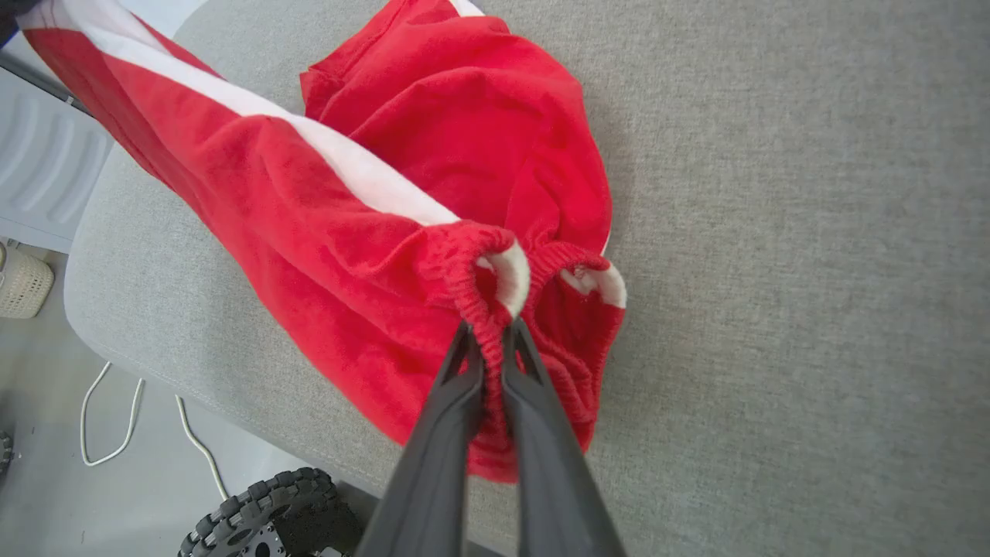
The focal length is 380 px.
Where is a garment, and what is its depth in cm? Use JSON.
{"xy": [380, 257], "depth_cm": 10.4}
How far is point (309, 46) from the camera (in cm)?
30.8
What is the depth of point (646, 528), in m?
0.154
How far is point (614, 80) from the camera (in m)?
0.193
